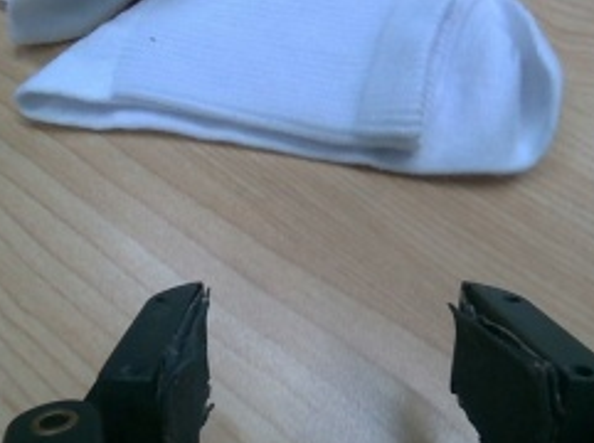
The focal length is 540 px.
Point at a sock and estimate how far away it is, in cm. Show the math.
Pixel: (395, 84)
Edge pixels: (20, 86), (560, 86)
Span in pixels = 560 - 20 = 540 px
True span ~ 17.1 cm
Distance from the camera = focal length * true span / span in pixels = 540 * 17.1 / 540 = 17.1 cm
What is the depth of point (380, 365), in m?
0.136
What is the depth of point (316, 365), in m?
0.137
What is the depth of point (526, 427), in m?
0.077
